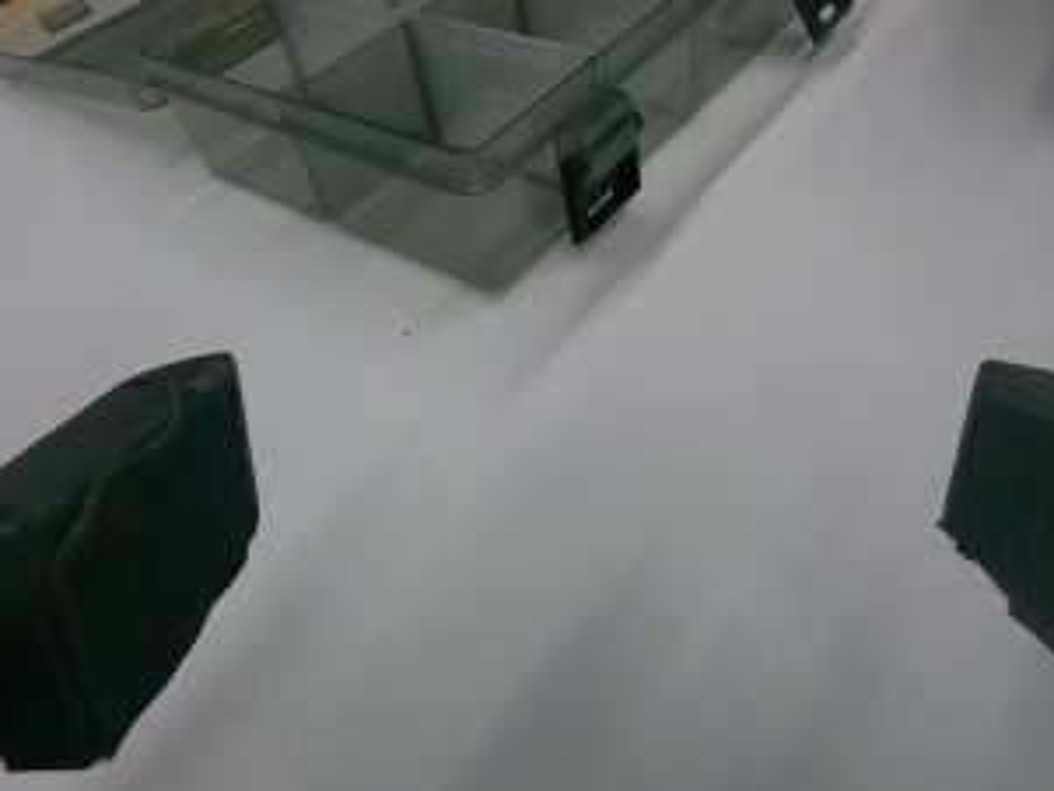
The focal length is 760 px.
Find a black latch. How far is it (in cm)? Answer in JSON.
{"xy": [593, 134], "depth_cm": 17.9}
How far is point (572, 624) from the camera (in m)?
0.137
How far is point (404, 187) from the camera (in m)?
0.186
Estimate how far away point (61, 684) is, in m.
0.065
